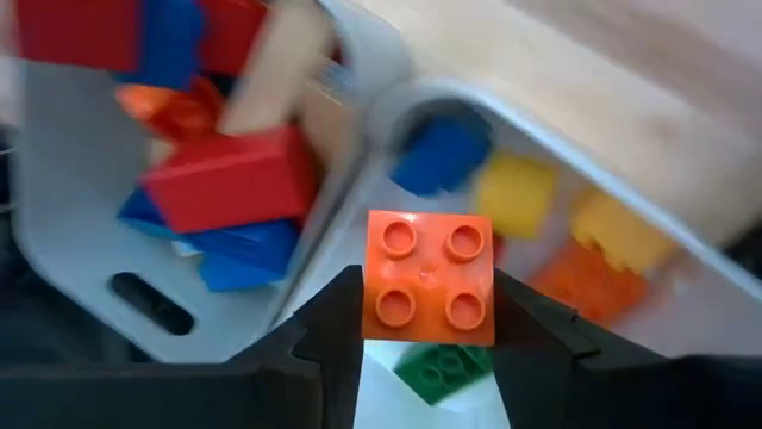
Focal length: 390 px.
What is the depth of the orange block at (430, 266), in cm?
9.1
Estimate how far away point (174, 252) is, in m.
0.239
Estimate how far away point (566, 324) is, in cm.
7.1
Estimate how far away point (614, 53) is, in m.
0.151
